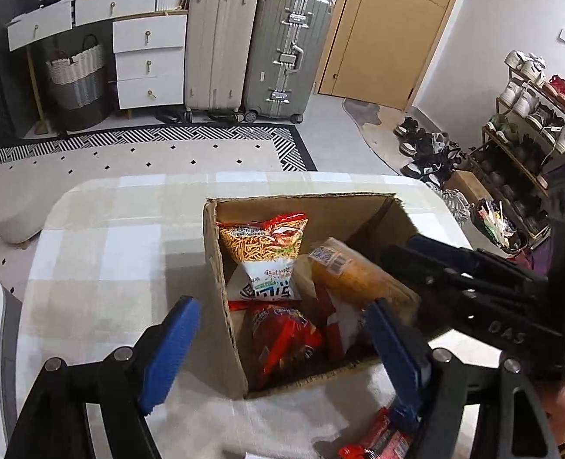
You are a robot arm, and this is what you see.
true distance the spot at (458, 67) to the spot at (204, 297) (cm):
230
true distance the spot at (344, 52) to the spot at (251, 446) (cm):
204
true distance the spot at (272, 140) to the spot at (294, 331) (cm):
116
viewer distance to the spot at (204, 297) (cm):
27
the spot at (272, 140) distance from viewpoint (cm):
124
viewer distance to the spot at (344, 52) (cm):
156
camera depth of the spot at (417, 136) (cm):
152
